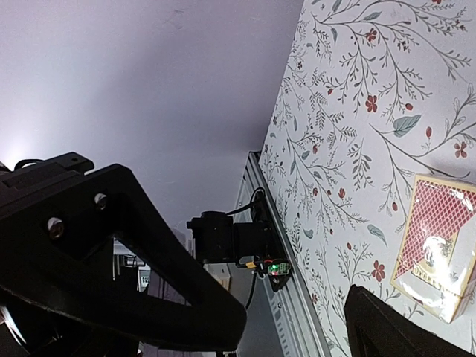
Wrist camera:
(1) Find the depth of the deck.
Solution: around 13 cm
(2) left or right of the gripper, the deck?
Solution: right
